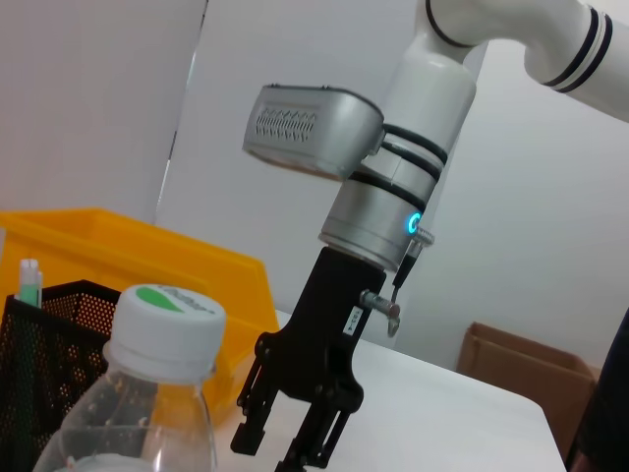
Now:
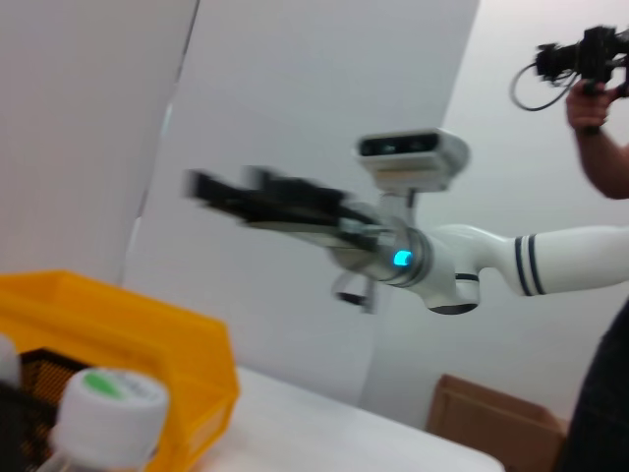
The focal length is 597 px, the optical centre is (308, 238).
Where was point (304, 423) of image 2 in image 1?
hidden
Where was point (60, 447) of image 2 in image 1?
[113, 362]
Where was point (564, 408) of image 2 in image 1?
[597, 356]
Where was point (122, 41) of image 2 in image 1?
out of view
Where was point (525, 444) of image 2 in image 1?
[556, 392]
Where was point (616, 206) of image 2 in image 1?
out of view
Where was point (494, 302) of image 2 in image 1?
[528, 250]
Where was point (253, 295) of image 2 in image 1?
[287, 237]
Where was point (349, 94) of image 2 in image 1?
[388, 25]
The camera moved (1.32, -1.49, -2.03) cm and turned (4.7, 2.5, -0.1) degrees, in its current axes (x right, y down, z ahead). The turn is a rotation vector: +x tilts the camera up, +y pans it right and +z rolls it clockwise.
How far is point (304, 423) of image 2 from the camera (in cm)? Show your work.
In image 1: hidden, so can't triangulate
Depth ≈ 71.1 cm
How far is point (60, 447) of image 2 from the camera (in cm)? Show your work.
In image 1: (113, 362)
Lens distortion: small
Corrected for the turn = (113, 362) rotated by (-4.7, -2.5, 0.1) degrees = (79, 416)
Disparity in y = 416 - 447 = -31 px
Pixels from centre = 416 - 238 = 178 px
Depth = (focal length · move down - pixels from centre · move ahead) / disparity = (597 · (-1.49) - 178 · (-2.03)) / (-31) = (-889.53 - (-361.34)) / (-31) = -528.19 / (-31) = 17.0 cm
